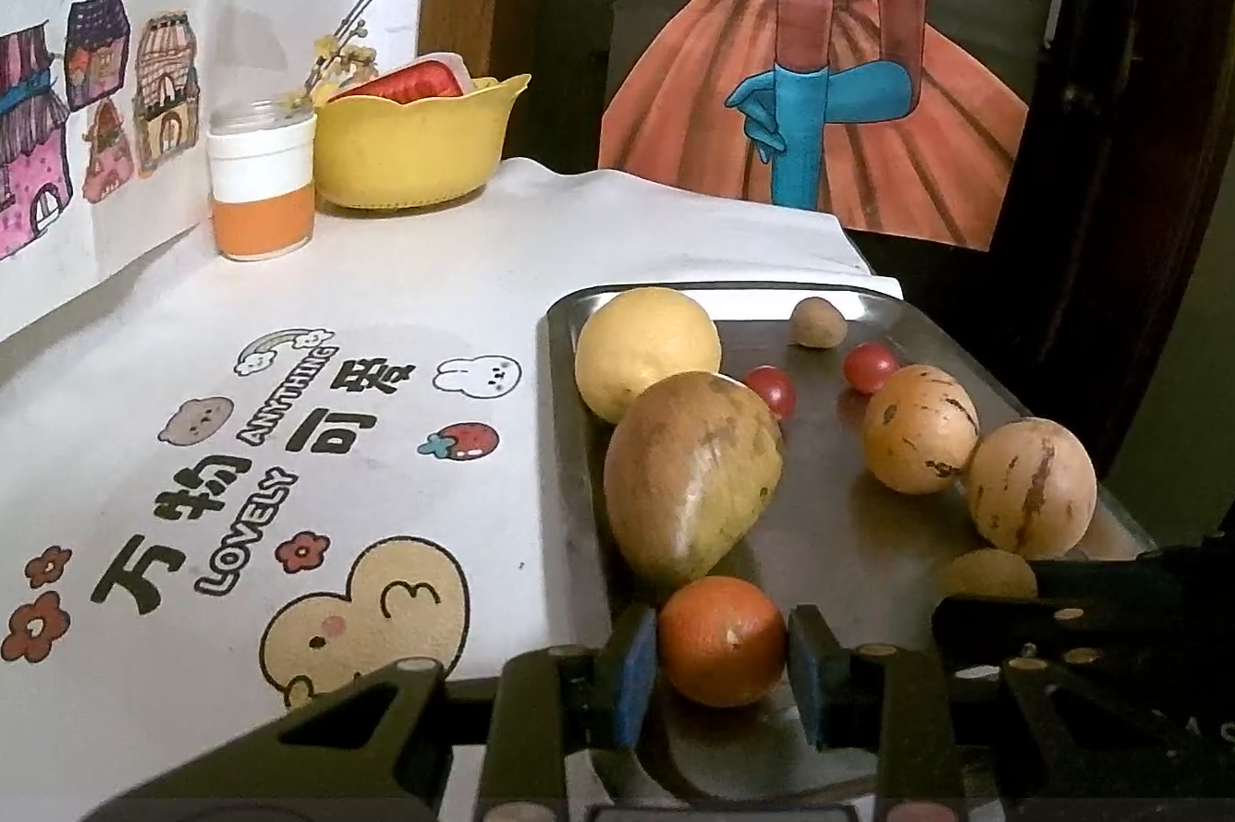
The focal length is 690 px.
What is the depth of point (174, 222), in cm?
32.5
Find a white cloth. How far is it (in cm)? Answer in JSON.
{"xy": [177, 659], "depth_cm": 14.1}
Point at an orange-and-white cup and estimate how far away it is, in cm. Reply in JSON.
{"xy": [260, 146], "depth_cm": 33.5}
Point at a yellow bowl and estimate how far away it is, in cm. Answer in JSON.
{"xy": [383, 154], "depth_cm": 42.3}
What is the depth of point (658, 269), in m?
0.425
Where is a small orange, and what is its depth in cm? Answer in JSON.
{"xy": [722, 638], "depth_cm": 15.1}
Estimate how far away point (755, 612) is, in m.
0.155
